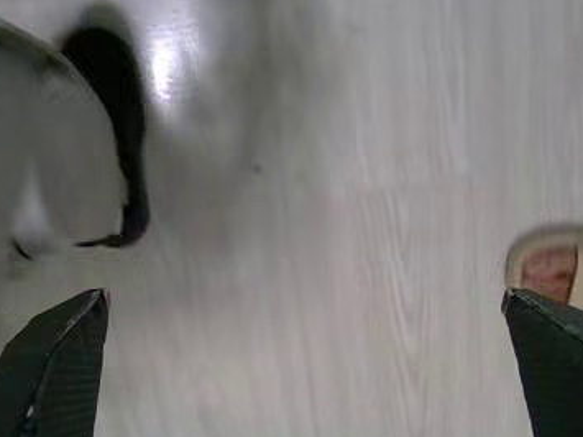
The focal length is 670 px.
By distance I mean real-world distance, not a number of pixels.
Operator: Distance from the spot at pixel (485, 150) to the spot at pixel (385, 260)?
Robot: Approximately 13.4 centimetres.
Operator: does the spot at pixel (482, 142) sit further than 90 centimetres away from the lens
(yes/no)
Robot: No
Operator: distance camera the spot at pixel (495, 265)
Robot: Roughly 64.9 centimetres.
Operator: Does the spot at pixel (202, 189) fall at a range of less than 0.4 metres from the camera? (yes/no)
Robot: No
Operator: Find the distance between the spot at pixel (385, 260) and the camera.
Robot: Estimated at 62.8 centimetres.
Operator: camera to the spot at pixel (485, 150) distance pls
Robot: Roughly 61.3 centimetres from the viewpoint.
